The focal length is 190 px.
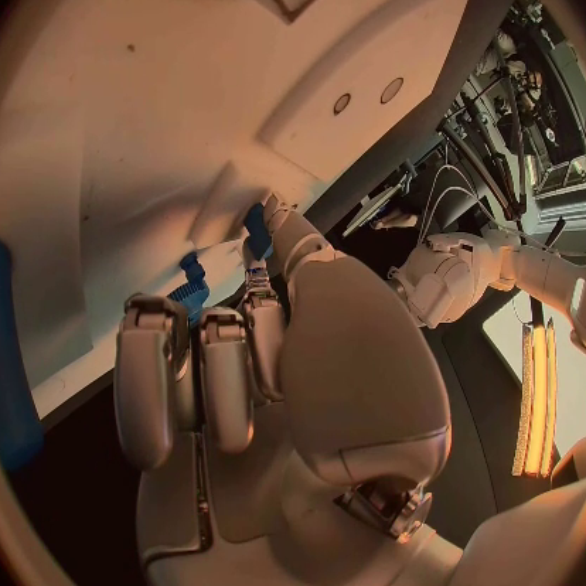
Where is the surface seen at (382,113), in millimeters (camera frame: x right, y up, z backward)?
(76, 122, -123)

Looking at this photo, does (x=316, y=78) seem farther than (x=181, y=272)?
No

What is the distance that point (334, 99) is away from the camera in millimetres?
78

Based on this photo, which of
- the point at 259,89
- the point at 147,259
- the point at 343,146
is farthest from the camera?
the point at 343,146

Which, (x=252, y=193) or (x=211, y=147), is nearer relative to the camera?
(x=211, y=147)

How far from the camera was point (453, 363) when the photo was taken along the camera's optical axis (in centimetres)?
156.5

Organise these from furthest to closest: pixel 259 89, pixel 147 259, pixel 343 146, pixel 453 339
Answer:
1. pixel 453 339
2. pixel 343 146
3. pixel 147 259
4. pixel 259 89

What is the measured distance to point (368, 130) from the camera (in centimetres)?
14.0

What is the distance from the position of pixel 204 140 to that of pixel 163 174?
20 millimetres

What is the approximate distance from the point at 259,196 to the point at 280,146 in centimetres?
3.6

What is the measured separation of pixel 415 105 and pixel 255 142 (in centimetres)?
20.4

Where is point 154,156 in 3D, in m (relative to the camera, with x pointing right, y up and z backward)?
(-0.051, 0.039, -0.052)

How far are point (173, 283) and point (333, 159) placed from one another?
159mm

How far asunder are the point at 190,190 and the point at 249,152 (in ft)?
0.112

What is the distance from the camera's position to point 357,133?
5.16 inches

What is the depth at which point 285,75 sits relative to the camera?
2.35 inches

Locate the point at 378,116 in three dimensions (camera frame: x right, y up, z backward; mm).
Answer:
(71, 118, -122)

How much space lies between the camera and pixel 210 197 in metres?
0.094

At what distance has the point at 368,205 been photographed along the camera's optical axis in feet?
4.646

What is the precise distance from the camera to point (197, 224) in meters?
0.103

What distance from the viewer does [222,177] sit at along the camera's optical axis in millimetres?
89

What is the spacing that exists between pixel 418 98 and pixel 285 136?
18.0 cm
